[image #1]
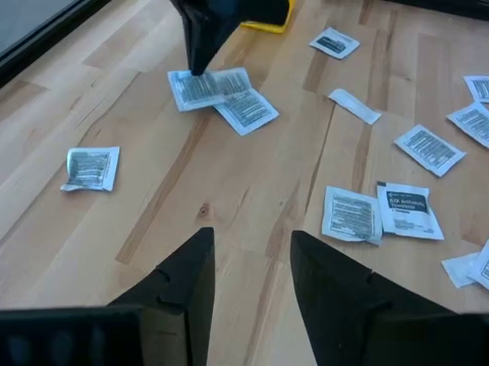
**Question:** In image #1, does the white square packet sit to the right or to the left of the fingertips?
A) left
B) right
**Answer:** B) right

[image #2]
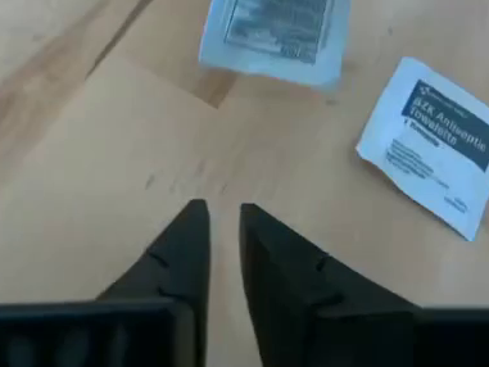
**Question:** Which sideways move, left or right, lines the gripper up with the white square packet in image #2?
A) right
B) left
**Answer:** A) right

